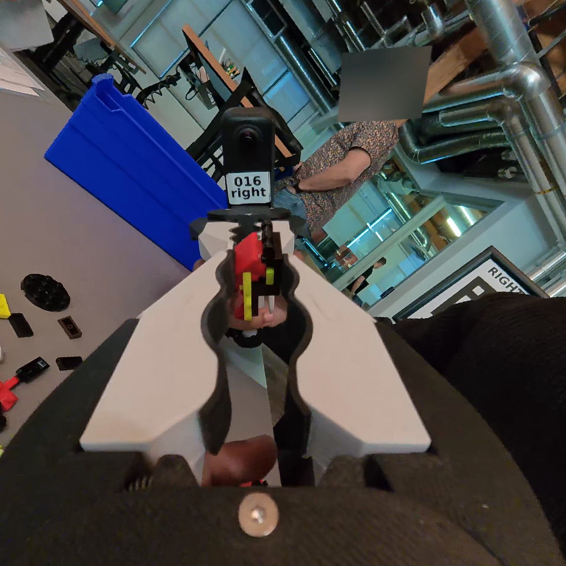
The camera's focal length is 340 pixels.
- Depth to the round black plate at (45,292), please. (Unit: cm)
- 22 cm
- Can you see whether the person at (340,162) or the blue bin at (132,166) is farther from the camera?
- the person
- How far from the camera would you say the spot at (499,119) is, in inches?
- 99 in
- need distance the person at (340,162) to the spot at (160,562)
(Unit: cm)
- 171 cm
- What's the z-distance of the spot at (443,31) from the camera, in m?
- 2.57 m
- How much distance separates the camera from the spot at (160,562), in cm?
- 4 cm
